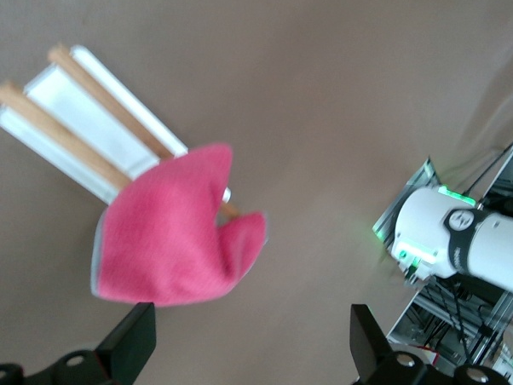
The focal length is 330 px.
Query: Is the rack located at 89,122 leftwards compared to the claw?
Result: yes
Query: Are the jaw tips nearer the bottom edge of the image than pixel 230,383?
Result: no
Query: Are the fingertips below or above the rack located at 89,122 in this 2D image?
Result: below
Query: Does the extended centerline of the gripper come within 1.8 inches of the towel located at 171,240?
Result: no
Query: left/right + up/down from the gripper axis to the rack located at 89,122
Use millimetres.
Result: 186 millimetres to the left and 111 millimetres up
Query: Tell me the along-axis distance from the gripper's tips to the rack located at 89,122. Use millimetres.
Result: about 190 millimetres
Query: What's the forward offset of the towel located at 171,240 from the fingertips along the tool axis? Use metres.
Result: about 0.093 metres
